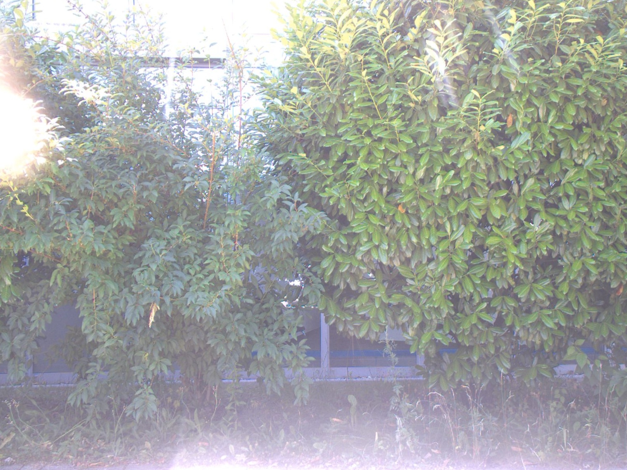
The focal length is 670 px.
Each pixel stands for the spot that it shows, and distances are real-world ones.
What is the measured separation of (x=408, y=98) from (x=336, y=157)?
2.23 feet

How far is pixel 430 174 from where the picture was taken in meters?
4.16

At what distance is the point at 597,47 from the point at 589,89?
0.24 metres

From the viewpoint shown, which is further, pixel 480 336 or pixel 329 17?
pixel 480 336

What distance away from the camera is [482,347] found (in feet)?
14.9

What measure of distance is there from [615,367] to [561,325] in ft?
2.68

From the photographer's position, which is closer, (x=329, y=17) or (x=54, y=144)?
(x=54, y=144)

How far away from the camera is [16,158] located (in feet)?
11.8

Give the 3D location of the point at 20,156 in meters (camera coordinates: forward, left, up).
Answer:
(3.70, 1.60, 0.41)

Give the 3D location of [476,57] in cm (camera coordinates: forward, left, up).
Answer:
(416, -103, 107)

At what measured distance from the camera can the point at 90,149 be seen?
12.5 ft

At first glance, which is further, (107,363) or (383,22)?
(107,363)

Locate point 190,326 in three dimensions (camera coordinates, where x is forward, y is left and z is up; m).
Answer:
(4.26, 0.78, -0.55)

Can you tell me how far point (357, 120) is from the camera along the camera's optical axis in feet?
14.0

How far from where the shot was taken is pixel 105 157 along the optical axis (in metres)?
3.99

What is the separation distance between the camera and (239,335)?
3957mm

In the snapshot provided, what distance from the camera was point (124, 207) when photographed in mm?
4003

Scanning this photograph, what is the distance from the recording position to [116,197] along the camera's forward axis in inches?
158

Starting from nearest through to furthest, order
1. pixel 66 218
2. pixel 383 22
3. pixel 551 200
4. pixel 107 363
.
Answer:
pixel 66 218
pixel 383 22
pixel 551 200
pixel 107 363

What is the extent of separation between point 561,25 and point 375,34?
1.20 meters

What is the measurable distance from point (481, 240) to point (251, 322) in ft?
5.06

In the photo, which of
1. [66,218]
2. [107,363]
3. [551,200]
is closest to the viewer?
[66,218]

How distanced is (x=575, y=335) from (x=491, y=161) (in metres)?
1.63
